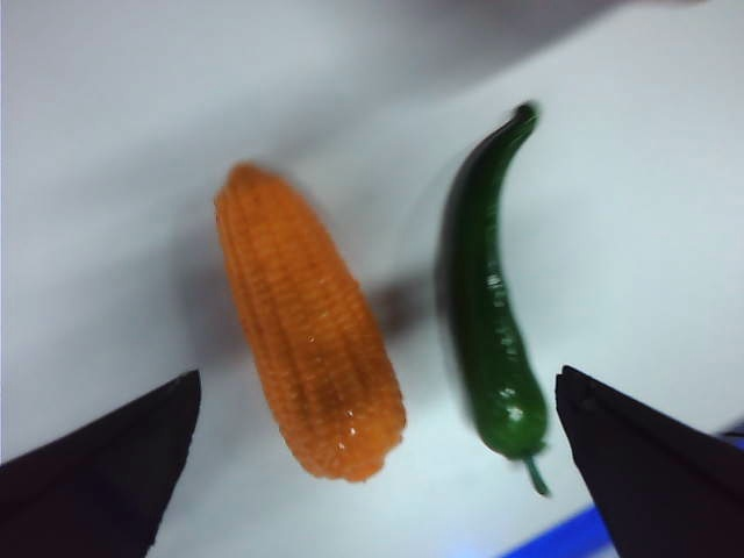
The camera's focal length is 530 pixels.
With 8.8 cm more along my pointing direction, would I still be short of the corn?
No
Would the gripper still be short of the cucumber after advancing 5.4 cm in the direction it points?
Yes
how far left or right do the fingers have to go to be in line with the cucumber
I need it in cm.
Compared with the fingertips, the cucumber sits off to the side by 4.6 cm to the right.
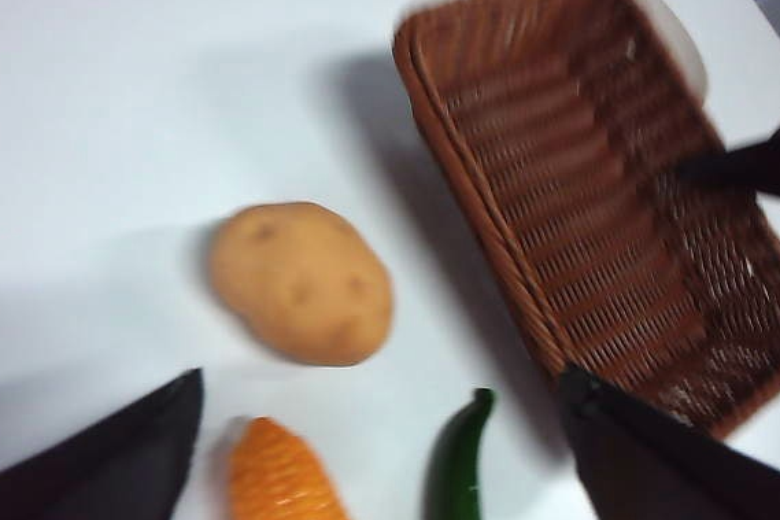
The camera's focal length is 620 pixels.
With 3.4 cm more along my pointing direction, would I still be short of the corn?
Yes
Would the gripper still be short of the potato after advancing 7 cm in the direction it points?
Yes
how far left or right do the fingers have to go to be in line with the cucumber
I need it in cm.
Compared with the fingertips, the cucumber sits off to the side by 3.4 cm to the right.
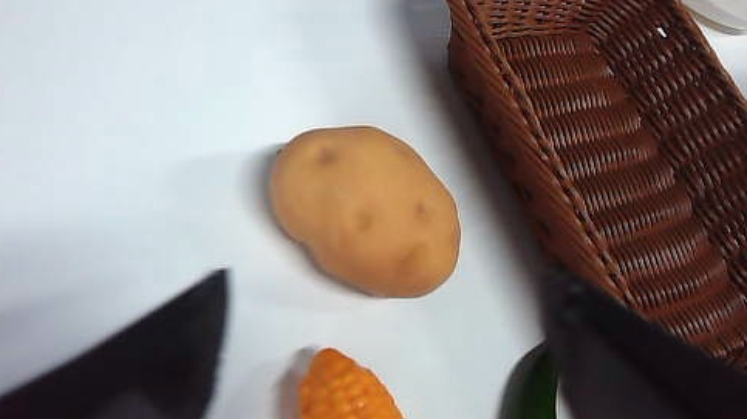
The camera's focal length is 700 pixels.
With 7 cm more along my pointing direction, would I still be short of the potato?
Yes
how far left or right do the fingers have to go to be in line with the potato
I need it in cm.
Compared with the fingertips, the potato sits off to the side by 1.0 cm to the left.
